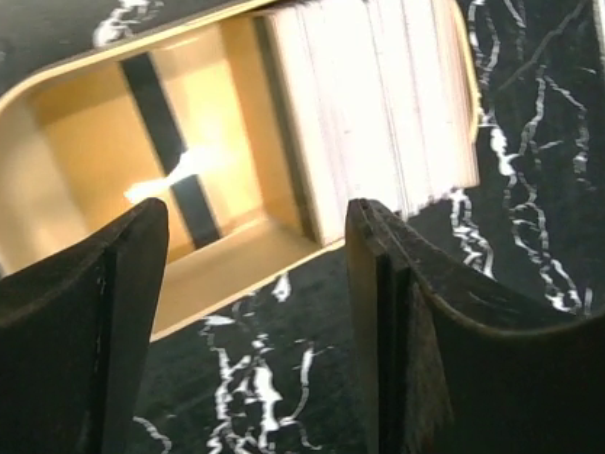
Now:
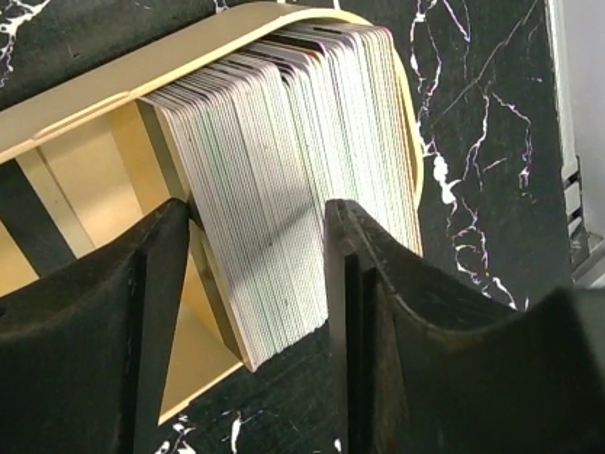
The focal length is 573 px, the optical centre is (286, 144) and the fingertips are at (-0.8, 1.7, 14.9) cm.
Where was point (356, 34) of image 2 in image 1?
out of view
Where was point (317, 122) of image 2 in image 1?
[389, 40]
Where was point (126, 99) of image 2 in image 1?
[237, 10]
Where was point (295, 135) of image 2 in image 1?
[372, 48]
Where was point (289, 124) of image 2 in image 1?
[368, 37]
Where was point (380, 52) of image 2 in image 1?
out of view
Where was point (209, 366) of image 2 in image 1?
[292, 254]
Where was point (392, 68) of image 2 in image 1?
[450, 6]
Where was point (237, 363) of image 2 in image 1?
[316, 250]
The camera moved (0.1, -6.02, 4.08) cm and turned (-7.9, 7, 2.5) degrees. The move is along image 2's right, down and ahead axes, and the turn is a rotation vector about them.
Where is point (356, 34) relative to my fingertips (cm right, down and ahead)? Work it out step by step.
Match in image 1: out of view, so can't triangulate
Depth by eye ≈ 15.4 cm
Right of the camera = (x - centre x) · depth / focal length = (356 - 286) · 15.4 / 573 = 1.9 cm
Down from the camera = (y - centre y) · depth / focal length = (34 - 144) · 15.4 / 573 = -3.0 cm
From the fingertips = (right, down, depth) - fingertips = (1.9, -3.0, 15.4) - (-0.8, 1.7, 14.9) = (2.7, -4.7, 0.5) cm
Between the fingers? no
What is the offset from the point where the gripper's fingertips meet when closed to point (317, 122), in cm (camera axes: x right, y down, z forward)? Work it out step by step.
Match in image 1: (389, 40)
Lens distortion: small
Without the rotation = (389, 40) rotated by (7.9, -7, -2.5) degrees = (314, -45)
Parallax in y = -45 - 122 = -167 px
Pixels from centre = -45 - 144 = -189 px
Depth = (focal length · move down - pixels from centre · move ahead) / parallax = (573 · (-6.02) - (-189) · 4.08) / (-167) = (-3449.46 - (-771.12)) / (-167) = -2678.34 / (-167) = 16.0 cm
Right of the camera = (x - centre x) · depth / focal length = (317 - 286) · 16.0 / 573 = 0.9 cm
Down from the camera = (y - centre y) · depth / focal length = (122 - 144) · 16.0 / 573 = -0.6 cm
From the fingertips = (right, down, depth) - fingertips = (0.9, -0.6, 16.0) - (-0.8, 1.7, 14.9) = (1.7, -2.3, 1.1) cm
Between the fingers? no
